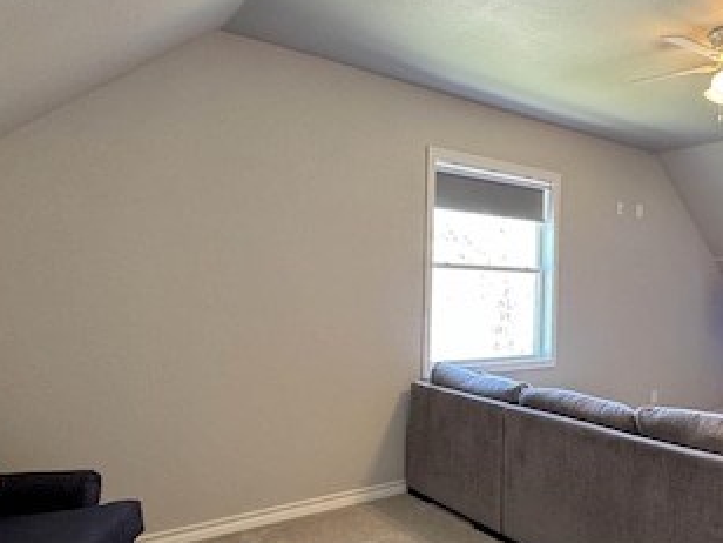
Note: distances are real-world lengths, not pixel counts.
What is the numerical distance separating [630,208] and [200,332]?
3.58 m

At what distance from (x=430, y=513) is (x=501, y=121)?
2.66 m

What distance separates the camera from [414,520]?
130 inches

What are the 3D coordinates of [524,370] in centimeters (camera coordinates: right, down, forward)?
(125, 75, 437)

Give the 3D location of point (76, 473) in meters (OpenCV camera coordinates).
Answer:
(-1.01, 0.77, 2.52)

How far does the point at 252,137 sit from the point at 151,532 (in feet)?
6.71

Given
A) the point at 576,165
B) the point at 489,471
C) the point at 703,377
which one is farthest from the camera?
the point at 703,377

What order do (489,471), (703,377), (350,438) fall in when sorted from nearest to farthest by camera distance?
1. (489,471)
2. (350,438)
3. (703,377)

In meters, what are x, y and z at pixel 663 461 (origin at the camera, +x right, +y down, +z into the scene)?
(1.15, 0.73, 2.07)

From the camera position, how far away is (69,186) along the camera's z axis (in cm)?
314

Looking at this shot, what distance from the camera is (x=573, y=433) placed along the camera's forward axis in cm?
249

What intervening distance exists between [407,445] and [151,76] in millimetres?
2423

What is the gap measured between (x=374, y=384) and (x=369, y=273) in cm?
67

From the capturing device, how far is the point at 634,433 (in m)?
2.29

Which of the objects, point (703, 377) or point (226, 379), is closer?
point (226, 379)

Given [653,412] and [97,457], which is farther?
[97,457]

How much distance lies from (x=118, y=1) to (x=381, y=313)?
212 centimetres

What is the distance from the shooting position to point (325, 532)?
10.6 feet

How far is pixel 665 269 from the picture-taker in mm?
5138

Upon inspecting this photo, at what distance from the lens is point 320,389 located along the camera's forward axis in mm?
3590

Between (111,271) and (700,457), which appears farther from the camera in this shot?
(111,271)

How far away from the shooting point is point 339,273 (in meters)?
3.66

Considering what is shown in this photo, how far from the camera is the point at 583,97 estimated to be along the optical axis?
3839mm
